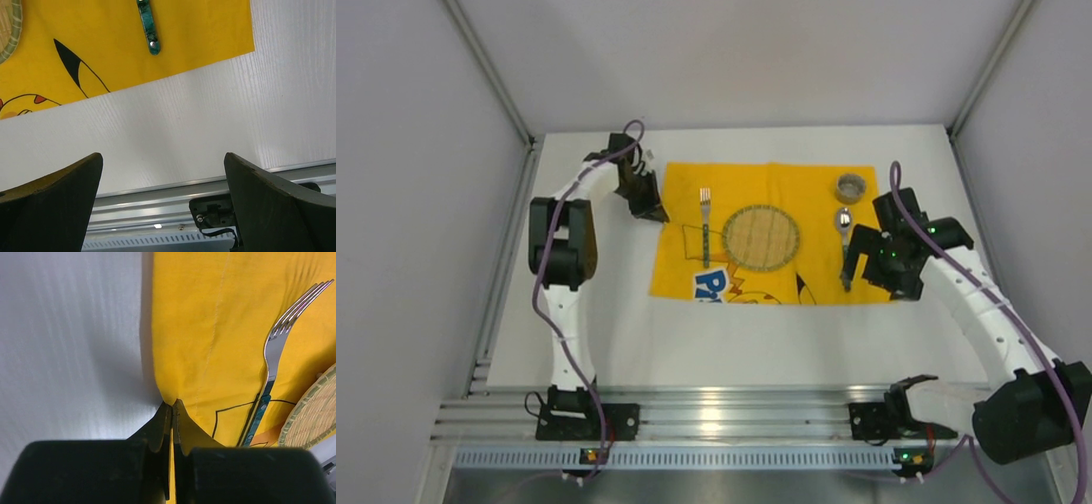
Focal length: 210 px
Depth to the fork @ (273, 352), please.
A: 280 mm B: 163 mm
B: 163 mm
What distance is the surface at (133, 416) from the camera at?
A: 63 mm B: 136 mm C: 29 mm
B: 136 mm
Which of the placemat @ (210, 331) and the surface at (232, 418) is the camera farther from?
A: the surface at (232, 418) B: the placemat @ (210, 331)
A: the surface at (232, 418)
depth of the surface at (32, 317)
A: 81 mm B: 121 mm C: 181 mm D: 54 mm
A: 81 mm
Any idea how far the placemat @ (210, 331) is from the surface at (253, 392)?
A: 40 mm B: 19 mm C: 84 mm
C: 84 mm
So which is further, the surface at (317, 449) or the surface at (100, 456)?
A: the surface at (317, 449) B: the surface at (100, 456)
A: the surface at (317, 449)
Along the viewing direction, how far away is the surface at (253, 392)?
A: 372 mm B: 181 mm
B: 181 mm
